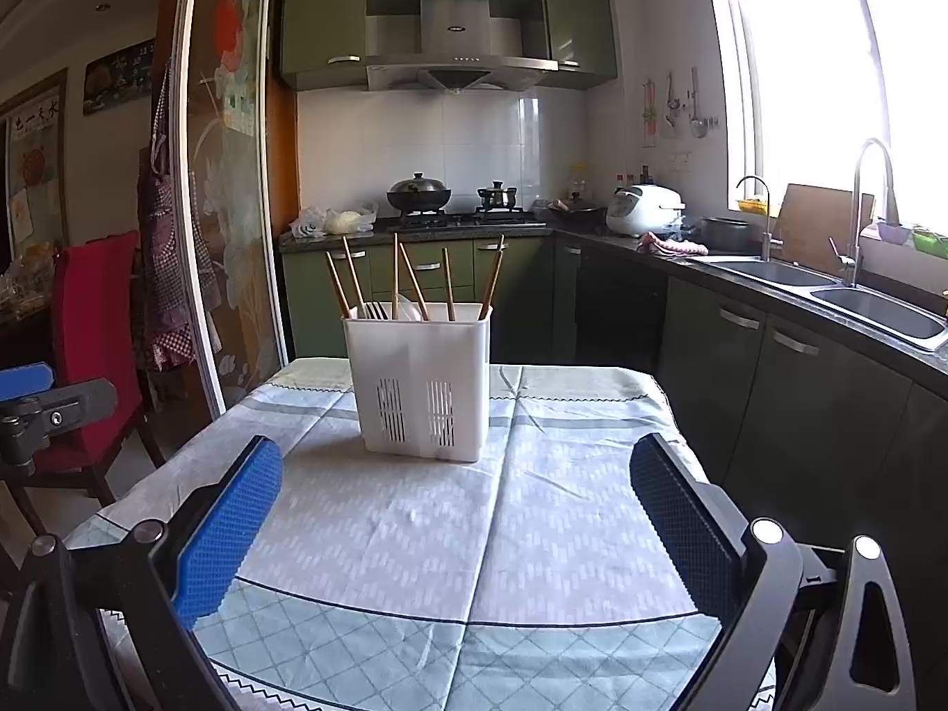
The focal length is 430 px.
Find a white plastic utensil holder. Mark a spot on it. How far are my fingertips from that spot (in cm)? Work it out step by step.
Where the fingertips would meet: at (453, 442), depth ≈ 12.9 cm
White plastic utensil holder: at (423, 376), depth ≈ 41.4 cm
Ahead = object depth - fingertip depth = 41.4 - 12.9 = 28.5 cm
Right of the fingertips ≈ -2.7 cm
Down from the fingertips ≈ 1.4 cm
Straight-line distance = √(ahead² + right² + down²) = √(28.5² + (-2.7)² + 1.4²) = 28.7 cm
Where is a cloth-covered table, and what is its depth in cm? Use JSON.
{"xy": [454, 525], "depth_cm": 35.1}
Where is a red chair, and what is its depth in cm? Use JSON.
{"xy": [96, 344], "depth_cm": 87.3}
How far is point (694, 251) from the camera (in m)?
1.18
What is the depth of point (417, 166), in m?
2.30
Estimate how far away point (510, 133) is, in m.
2.32
